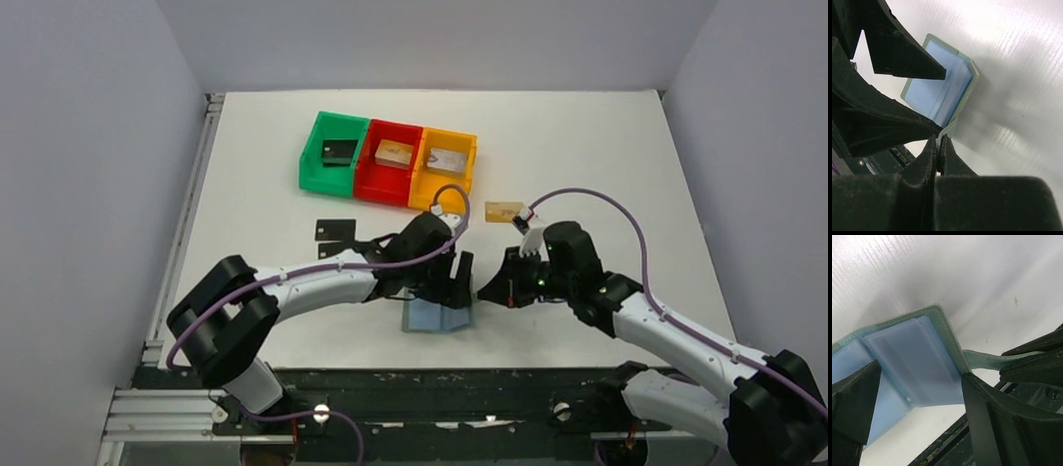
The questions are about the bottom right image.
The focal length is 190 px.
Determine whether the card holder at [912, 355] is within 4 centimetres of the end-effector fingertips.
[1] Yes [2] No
1
